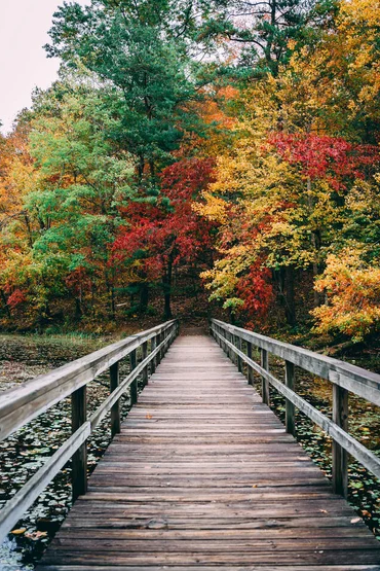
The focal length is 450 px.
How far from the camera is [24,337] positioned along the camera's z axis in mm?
21678

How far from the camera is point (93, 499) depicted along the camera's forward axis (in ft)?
10.7

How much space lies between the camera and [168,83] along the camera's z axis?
2060 cm

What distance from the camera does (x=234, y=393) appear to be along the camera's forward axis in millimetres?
7148

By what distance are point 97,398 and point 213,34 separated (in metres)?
17.0

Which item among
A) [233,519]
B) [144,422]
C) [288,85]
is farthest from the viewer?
[288,85]

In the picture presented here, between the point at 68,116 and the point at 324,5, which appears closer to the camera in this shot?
the point at 324,5

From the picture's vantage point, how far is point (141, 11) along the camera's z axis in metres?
23.2

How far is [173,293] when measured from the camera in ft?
86.6

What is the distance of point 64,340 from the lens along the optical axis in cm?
2053

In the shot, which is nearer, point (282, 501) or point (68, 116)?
point (282, 501)

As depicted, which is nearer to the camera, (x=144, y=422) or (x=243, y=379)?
(x=144, y=422)

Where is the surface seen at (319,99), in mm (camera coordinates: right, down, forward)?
(4461, -6382, 15234)

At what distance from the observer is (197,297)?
26484 mm

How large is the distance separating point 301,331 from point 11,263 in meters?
14.8

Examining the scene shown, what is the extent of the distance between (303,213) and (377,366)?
18.6 feet

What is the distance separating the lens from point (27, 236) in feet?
81.0

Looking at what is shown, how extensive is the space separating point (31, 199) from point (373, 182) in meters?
15.1

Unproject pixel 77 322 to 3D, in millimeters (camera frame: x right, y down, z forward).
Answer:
(-6055, 1991, 24064)

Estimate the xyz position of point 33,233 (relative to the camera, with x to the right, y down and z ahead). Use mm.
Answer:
(-8637, -2890, 24650)

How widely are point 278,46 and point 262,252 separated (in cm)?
883

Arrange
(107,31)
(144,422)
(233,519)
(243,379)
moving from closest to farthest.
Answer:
(233,519), (144,422), (243,379), (107,31)

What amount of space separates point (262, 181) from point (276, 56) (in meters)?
7.20
